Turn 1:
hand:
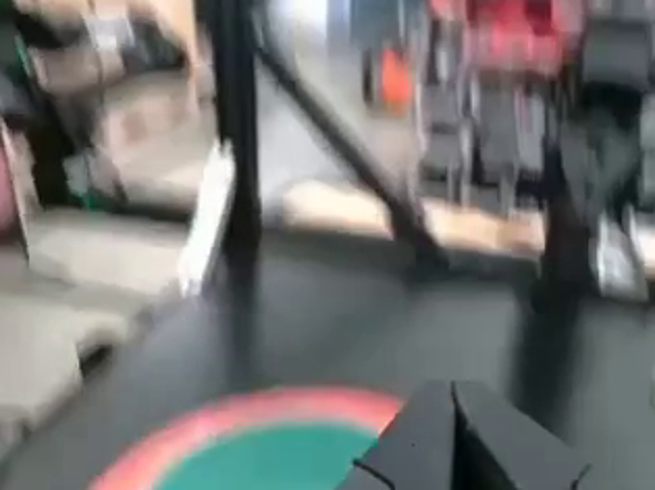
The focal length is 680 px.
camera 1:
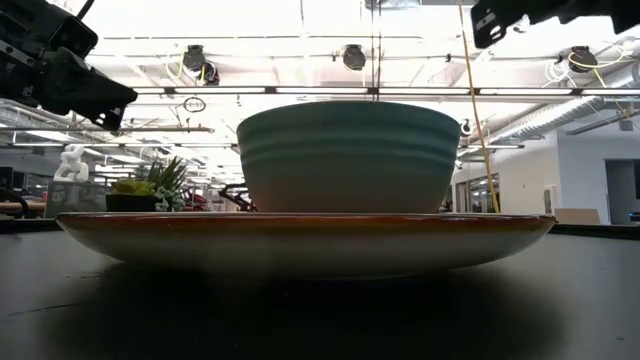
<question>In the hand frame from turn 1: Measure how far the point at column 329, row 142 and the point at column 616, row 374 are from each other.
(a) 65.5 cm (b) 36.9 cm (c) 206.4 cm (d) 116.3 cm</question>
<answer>(b)</answer>
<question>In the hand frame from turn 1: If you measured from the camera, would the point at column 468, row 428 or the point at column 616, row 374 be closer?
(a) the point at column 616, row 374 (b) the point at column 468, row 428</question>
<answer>(b)</answer>
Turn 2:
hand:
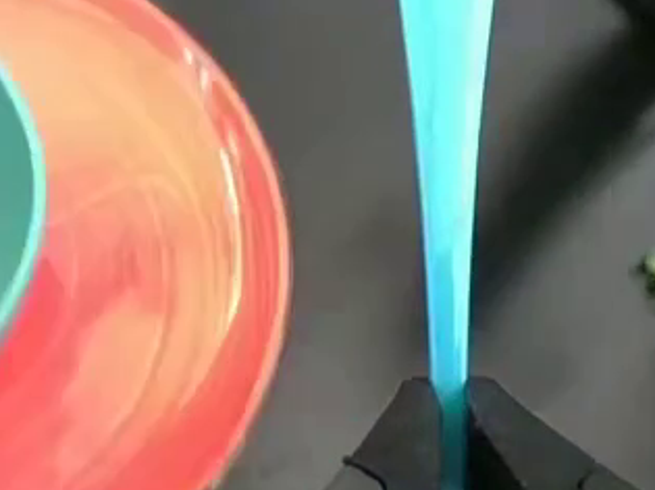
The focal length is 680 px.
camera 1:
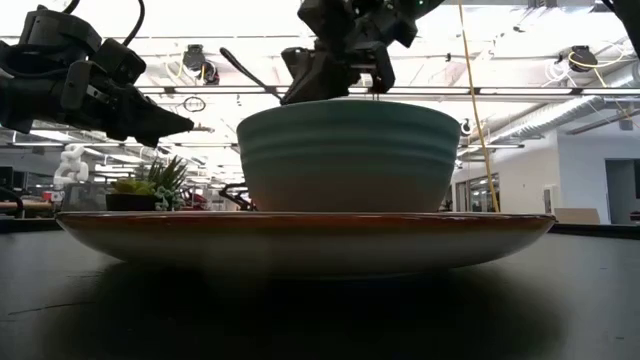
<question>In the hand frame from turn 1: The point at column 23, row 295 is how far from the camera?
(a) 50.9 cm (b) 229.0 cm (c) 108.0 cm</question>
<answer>(b)</answer>
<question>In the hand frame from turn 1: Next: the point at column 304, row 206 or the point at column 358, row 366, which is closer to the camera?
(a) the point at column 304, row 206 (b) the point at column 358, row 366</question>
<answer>(b)</answer>
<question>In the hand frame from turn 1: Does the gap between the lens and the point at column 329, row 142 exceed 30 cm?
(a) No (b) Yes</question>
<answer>(b)</answer>
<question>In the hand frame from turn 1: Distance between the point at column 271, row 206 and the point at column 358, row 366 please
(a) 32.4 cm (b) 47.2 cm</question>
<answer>(a)</answer>
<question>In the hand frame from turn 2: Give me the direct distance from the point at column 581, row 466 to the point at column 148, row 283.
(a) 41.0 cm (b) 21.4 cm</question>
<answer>(b)</answer>
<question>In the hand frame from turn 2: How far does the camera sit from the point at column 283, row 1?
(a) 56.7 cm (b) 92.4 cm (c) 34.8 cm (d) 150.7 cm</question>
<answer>(c)</answer>
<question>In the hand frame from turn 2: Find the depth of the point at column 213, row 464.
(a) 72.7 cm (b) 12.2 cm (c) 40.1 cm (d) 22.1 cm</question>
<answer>(d)</answer>
